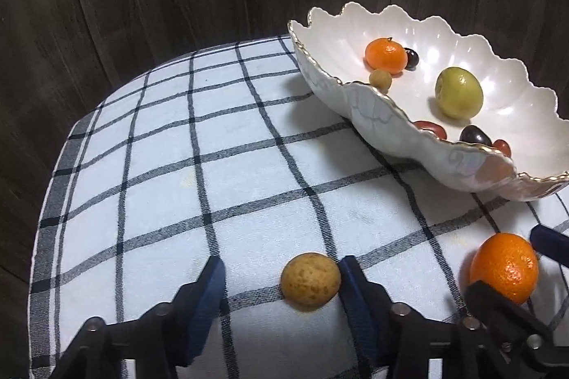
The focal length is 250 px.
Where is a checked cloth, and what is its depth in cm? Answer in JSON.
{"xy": [217, 152], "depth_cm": 17.6}
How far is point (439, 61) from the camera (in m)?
0.23
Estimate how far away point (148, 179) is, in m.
0.16
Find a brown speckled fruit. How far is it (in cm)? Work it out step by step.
Pixel: (310, 281)
Opposite edges: (283, 269), (338, 290)
Size in pixels = √((338 − 283)² + (290 − 269)²) = 59 px
Actual size ≈ 2.6 cm
Distance = focal length × actual size ÷ size in pixels = 250 × 2.6 ÷ 59 = 11.0 cm
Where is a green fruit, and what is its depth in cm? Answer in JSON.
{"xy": [458, 91], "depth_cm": 15.4}
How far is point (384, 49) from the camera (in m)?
0.21
